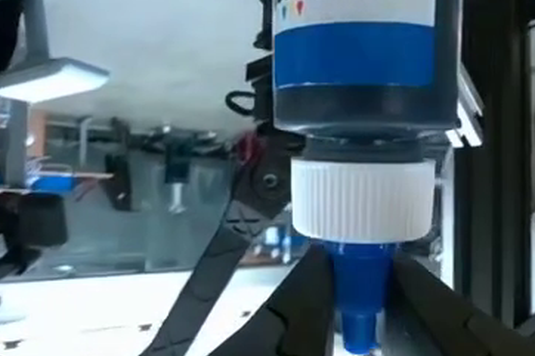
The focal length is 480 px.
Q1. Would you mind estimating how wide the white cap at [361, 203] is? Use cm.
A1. 1.5

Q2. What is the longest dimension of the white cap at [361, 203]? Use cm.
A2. 2.7

